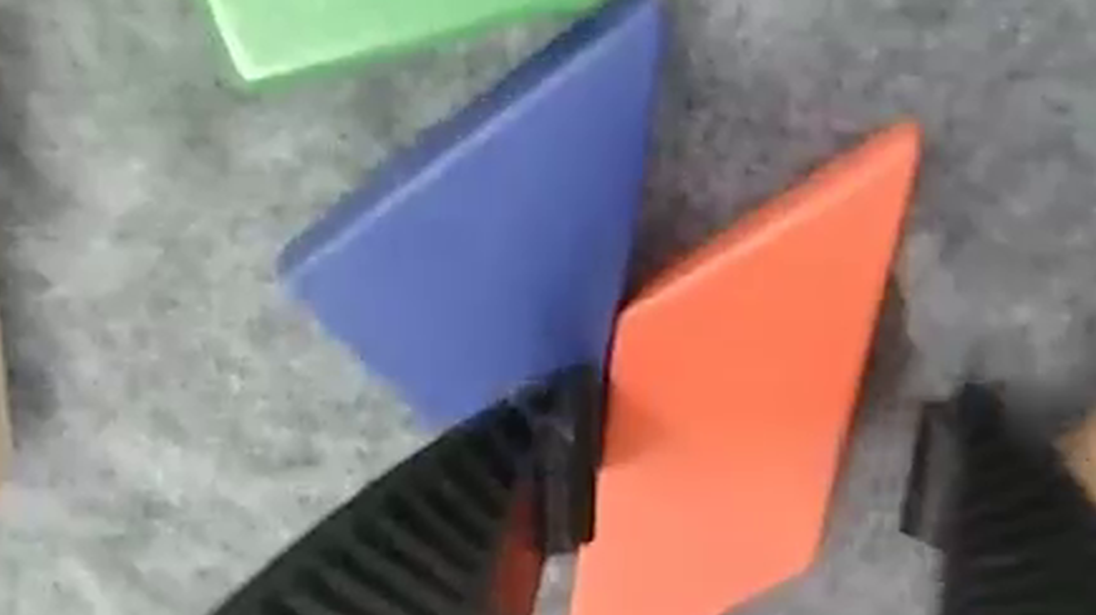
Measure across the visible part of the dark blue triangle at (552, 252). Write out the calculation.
Real span ≈ 2.7 cm
Endpoints: (454, 115), (608, 330)
Span in the image = √((608 − 454)² + (330 − 115)²) = 264 px
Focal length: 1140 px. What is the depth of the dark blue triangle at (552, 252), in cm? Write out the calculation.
Depth = focal length × real span / span in the image = 1140 × 2.7 / 264 = 11.7 cm
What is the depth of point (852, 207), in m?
0.109
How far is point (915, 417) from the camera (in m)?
0.124
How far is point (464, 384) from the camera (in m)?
0.123
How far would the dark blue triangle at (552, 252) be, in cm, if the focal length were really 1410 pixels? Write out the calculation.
Depth = focal length × real span / span in the image = 1410 × 2.7 / 264 = 14.4 cm
